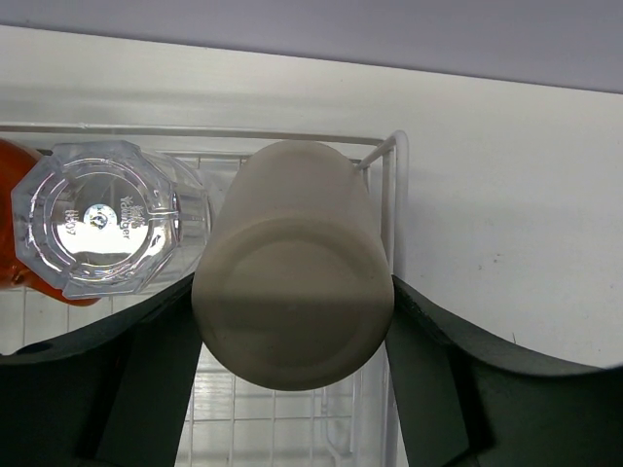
<question>Give the distance from the end effector fingertips to the dish rack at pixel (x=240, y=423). Measure in inches.</question>
<answer>8 inches</answer>
<question>Would you say the beige cup is less than 0.96 inches from the gripper's fingertips?</question>
<answer>no</answer>
